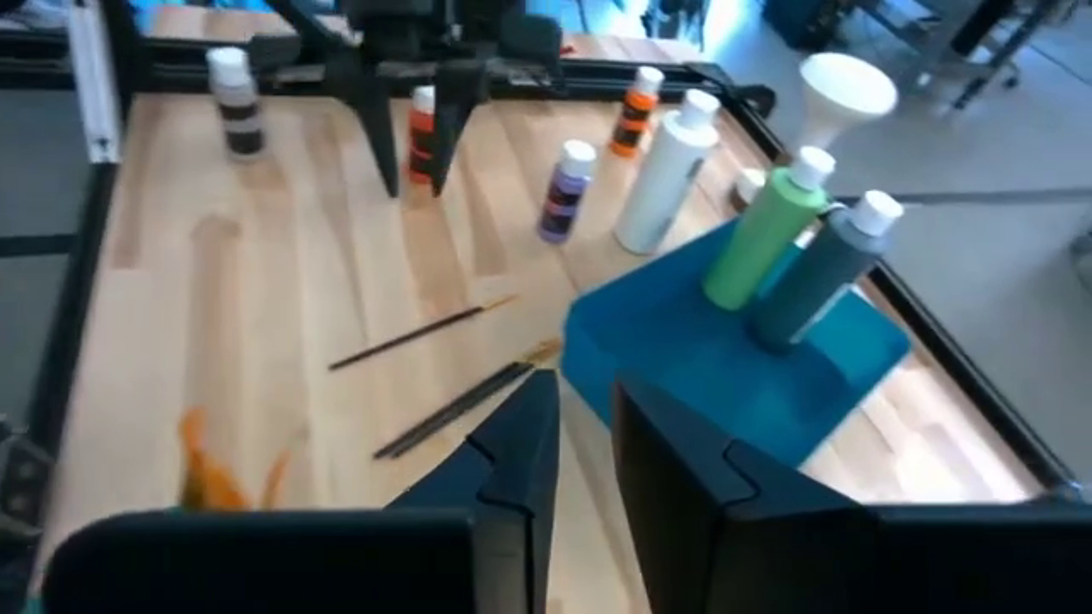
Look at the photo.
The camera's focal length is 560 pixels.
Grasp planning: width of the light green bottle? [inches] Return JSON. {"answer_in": 1.8}
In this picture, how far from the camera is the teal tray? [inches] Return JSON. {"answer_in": 19.7}
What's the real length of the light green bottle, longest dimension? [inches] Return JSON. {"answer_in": 6.3}
